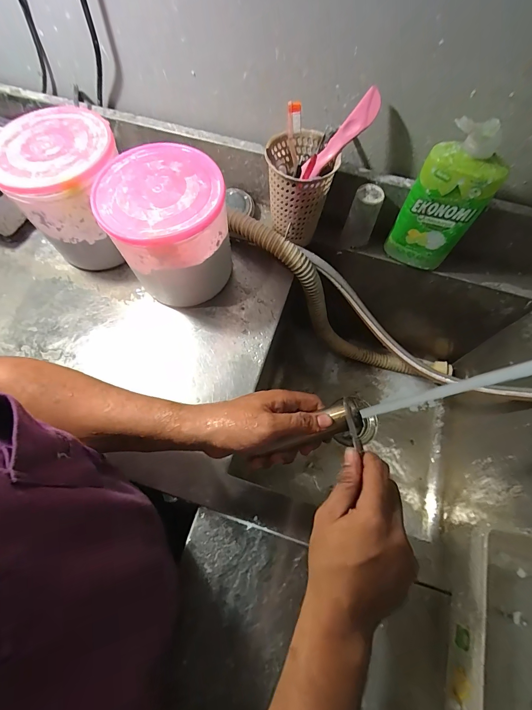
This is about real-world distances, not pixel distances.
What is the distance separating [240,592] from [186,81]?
696 millimetres

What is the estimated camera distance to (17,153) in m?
0.424

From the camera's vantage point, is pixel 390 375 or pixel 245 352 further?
pixel 390 375

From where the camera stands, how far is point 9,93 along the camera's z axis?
23.36 inches

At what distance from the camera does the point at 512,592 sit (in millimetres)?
374

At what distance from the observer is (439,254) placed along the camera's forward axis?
20.71 inches

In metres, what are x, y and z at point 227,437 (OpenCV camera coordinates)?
(-0.035, 0.077, 0.311)

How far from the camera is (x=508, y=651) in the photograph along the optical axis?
1.147 ft

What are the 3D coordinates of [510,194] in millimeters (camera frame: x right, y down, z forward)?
(358, -234, 489)

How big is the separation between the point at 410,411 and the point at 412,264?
372 millimetres

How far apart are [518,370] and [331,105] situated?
414 millimetres

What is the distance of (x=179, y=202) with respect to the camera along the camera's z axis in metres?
0.395

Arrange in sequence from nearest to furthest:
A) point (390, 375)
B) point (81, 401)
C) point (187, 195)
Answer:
point (81, 401), point (187, 195), point (390, 375)

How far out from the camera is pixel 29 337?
1.649 ft

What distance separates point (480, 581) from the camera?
340mm

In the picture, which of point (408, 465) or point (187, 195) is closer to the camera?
point (187, 195)

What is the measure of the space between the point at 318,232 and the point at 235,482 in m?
0.461

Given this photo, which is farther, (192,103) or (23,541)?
(192,103)

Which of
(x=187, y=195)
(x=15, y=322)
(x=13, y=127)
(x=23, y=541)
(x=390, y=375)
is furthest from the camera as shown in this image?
(x=390, y=375)

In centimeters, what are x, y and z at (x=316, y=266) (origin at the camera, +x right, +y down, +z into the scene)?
(8.4, -14.7, 55.5)

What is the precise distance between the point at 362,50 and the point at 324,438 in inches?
17.76

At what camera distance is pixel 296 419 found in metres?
0.320

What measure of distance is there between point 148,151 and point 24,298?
0.309 metres
